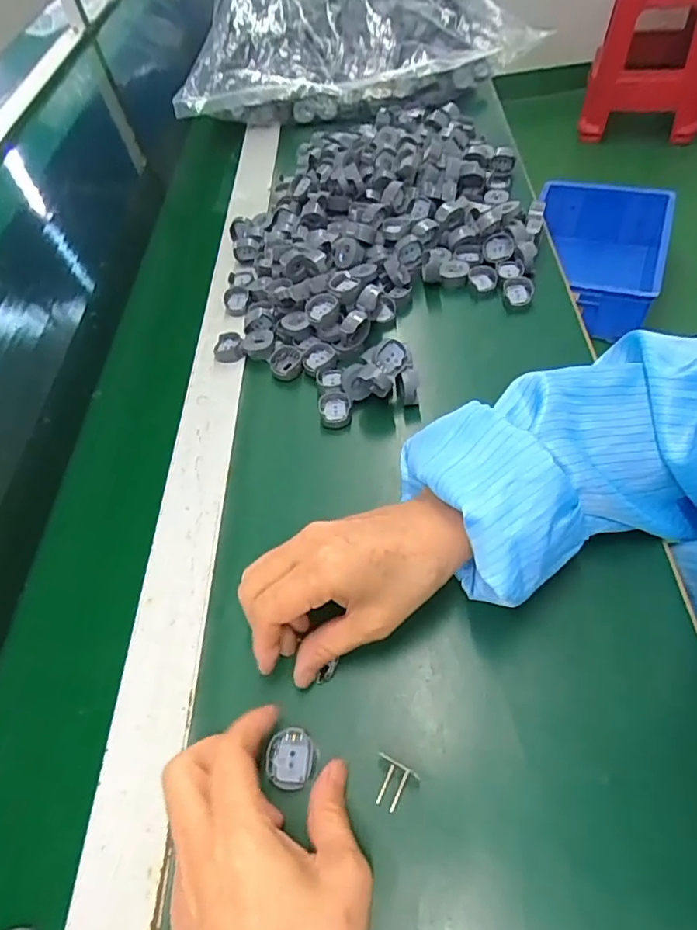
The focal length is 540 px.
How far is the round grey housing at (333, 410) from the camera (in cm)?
43.5
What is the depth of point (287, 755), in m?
0.290
